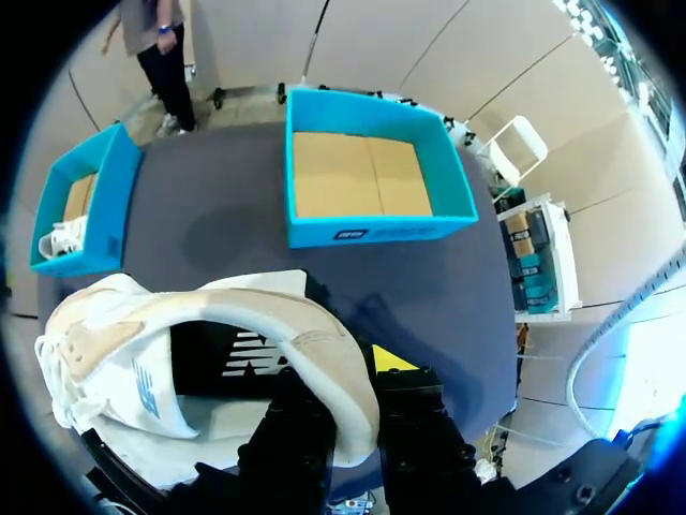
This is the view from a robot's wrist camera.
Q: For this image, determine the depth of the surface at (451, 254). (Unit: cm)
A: about 55.9 cm
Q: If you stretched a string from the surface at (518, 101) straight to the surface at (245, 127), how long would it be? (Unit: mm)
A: about 2311 mm
